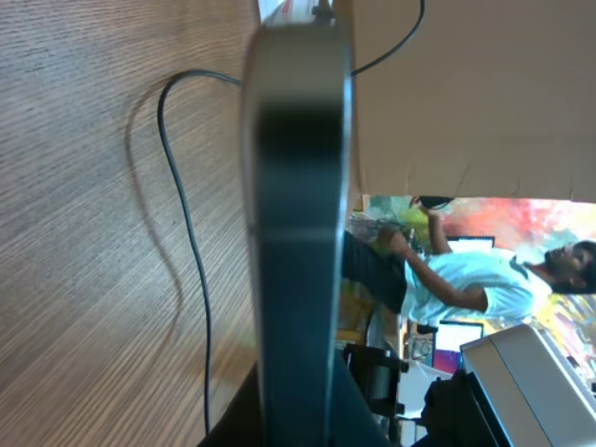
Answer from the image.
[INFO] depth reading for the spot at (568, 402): 10.6cm
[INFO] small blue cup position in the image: no small blue cup visible
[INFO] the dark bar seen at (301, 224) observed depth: 4.6cm
